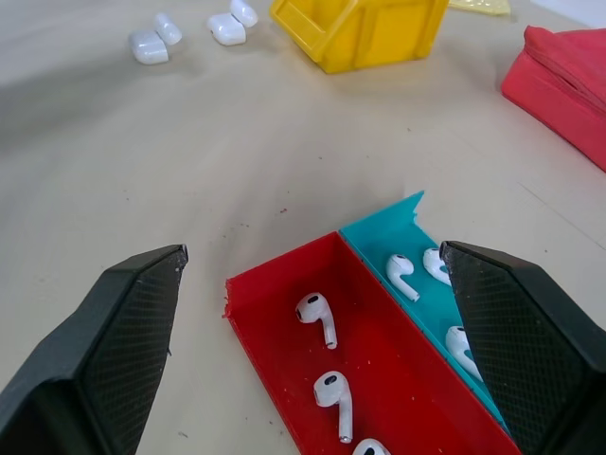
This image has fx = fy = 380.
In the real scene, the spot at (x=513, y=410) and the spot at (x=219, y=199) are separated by 228mm, point to point.
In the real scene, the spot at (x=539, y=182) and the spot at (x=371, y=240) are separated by 168mm, point to point.
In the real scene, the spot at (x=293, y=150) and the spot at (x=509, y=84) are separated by 258mm, point to point.
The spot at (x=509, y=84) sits 396mm from the camera.
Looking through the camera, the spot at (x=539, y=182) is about 309mm away.
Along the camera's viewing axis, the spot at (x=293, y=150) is 312mm out.
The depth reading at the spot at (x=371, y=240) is 249mm.
